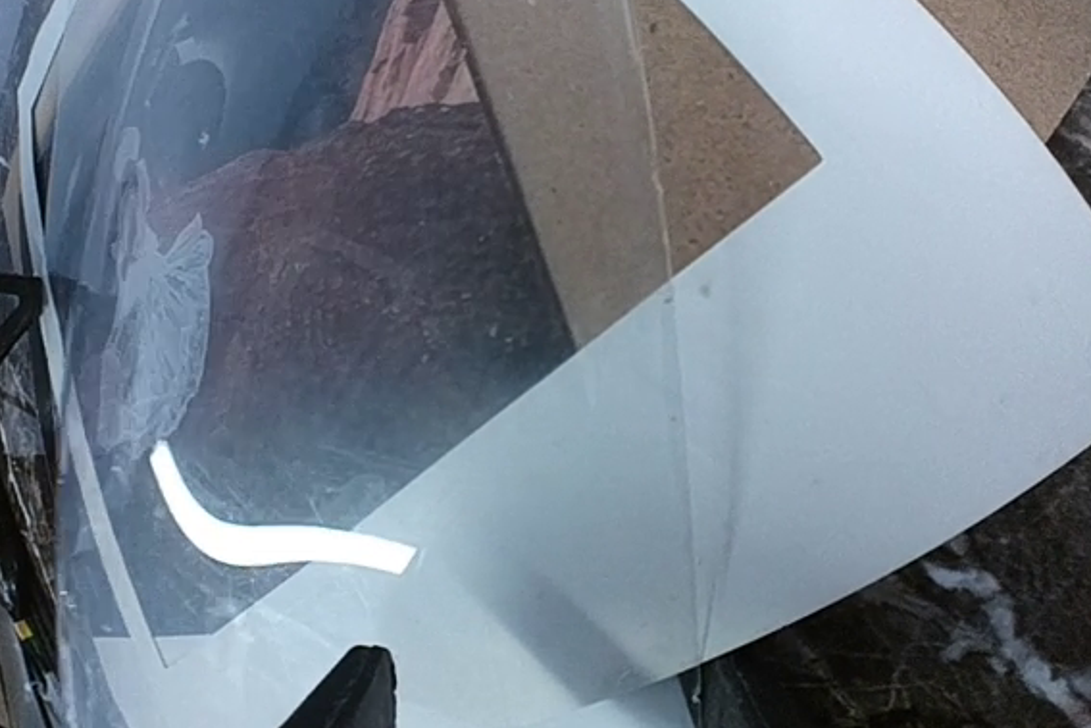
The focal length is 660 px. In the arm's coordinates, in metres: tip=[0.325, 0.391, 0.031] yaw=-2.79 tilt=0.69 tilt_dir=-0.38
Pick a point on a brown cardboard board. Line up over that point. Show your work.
Brown cardboard board: at (639, 93)
Where the gripper would land: (580, 652)
Error right in the image ≈ 0.011 m
Error up in the image ≈ 0.090 m
Image right, in the arm's axes = (cos(yaw), sin(yaw)) = (cos(-2.79), sin(-2.79)) = (-0.939, -0.344)
Image up, in the arm's axes = (-sin(yaw), cos(yaw)) = (0.344, -0.939)
Move = error right · image right + error up · image up = 0.011 · (-0.939, -0.344) + 0.090 · (0.344, -0.939) = (0.021, -0.088) m
Goal = tip + move = (0.325, 0.391) + (0.021, -0.088) = (0.346, 0.303) m
Distance to move = √(0.021² + (-0.088)²) = 0.090 m
Lined up to begin with (within 0.02 m)? 0.090 ≥ 0.02, so no
